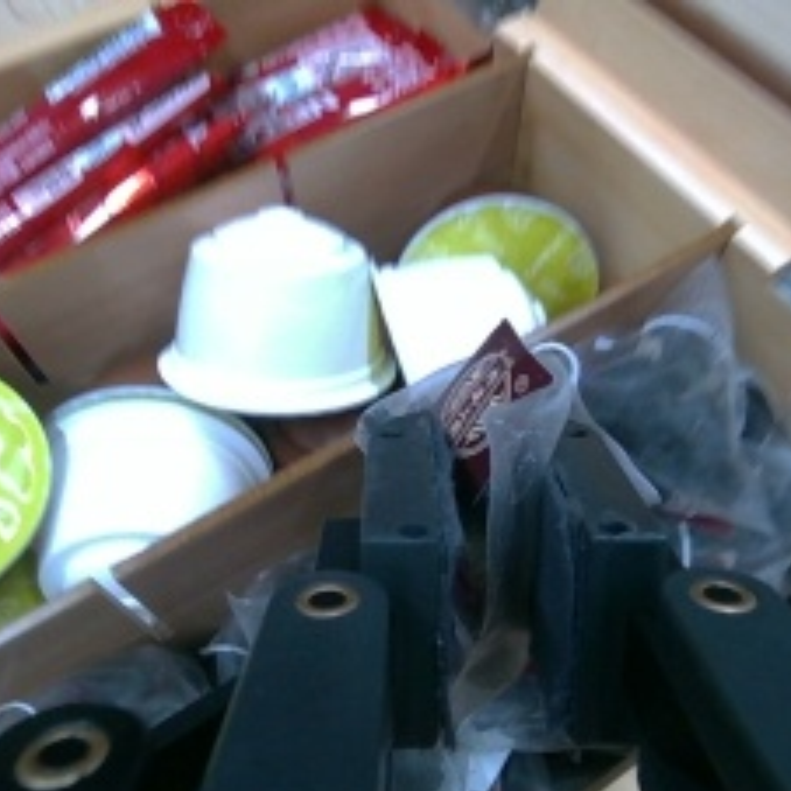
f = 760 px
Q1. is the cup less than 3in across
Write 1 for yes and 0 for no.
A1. 1

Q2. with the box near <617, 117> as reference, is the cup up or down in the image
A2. down

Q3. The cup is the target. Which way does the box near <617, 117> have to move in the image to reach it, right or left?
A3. left

